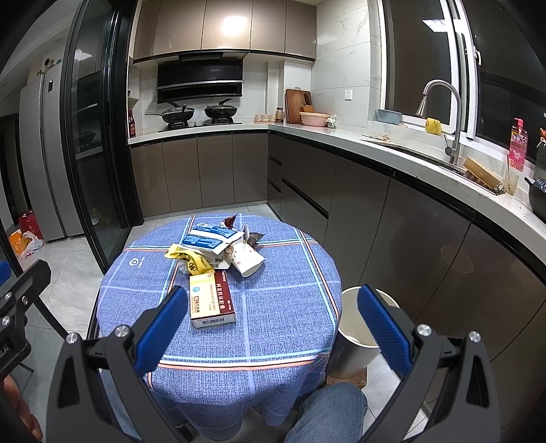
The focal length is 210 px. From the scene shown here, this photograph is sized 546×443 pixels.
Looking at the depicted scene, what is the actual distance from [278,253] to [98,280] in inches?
52.99

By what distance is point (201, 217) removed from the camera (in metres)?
0.65

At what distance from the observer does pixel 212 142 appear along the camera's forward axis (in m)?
1.62

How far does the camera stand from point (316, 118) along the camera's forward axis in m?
1.61

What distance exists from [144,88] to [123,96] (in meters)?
0.59

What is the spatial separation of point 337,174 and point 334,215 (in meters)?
0.21

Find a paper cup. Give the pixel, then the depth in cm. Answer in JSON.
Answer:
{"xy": [247, 260], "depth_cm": 40.4}

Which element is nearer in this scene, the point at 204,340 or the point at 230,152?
the point at 204,340

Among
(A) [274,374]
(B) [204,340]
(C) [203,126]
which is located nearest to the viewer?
(A) [274,374]

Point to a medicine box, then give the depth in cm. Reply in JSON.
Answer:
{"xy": [212, 299], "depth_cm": 33.1}

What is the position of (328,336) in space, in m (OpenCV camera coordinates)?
(0.091, 0.184, 0.309)

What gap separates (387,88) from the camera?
115.1 cm

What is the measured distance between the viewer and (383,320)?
7.8cm

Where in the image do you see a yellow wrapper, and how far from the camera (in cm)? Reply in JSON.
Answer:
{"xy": [187, 260], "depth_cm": 40.4}

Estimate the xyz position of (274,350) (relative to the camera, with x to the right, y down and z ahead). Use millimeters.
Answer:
(1, 191, 283)

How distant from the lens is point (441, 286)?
46.8 centimetres

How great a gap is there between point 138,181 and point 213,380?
1830mm

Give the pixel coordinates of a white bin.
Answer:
(358,337)

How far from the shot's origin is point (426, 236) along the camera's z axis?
52.0 cm

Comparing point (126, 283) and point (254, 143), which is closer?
point (126, 283)

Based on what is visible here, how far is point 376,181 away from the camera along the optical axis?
0.70m

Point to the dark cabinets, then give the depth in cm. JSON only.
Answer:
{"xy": [393, 221], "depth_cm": 65.4}
